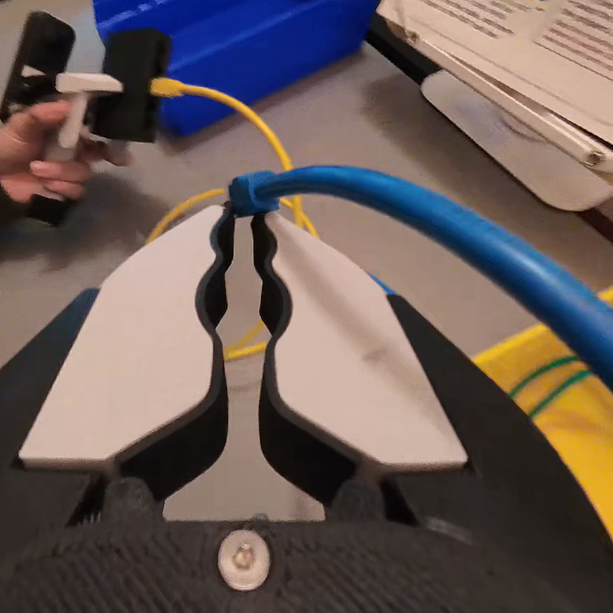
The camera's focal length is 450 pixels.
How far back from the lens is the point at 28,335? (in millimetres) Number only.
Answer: 394
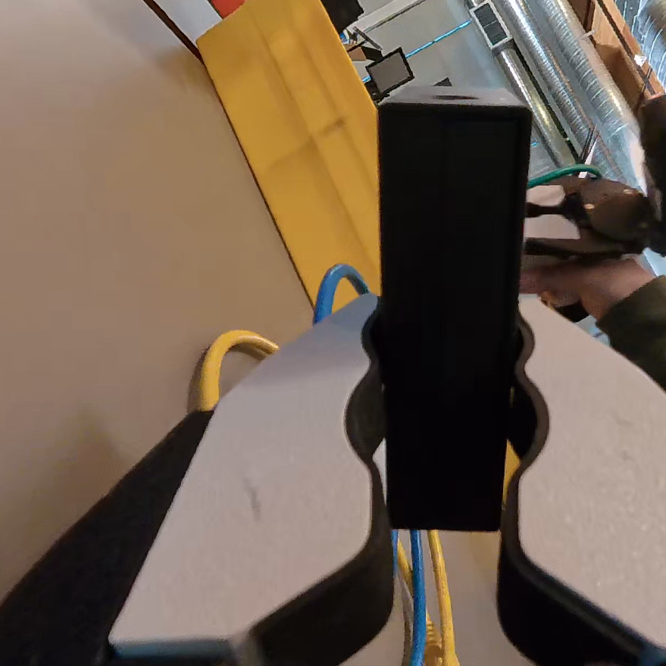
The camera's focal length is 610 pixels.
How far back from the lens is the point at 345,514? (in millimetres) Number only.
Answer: 76
